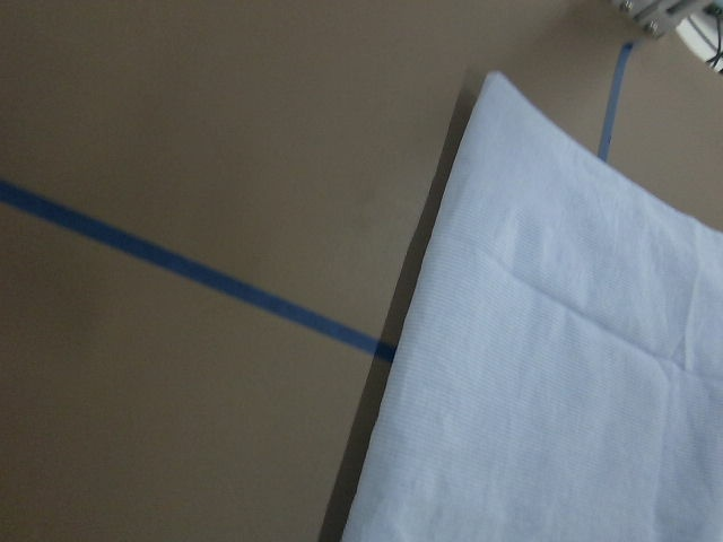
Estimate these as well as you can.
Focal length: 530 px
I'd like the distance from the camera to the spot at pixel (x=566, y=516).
310 mm.

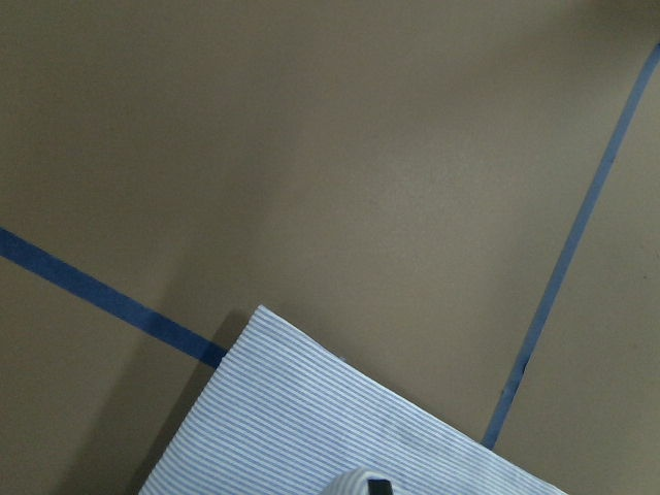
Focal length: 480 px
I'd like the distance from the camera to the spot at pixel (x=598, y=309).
320 mm.

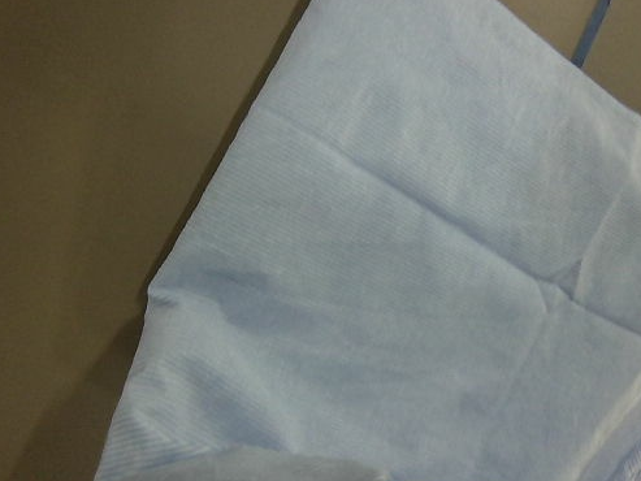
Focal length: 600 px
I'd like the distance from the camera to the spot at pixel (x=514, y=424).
384 mm.

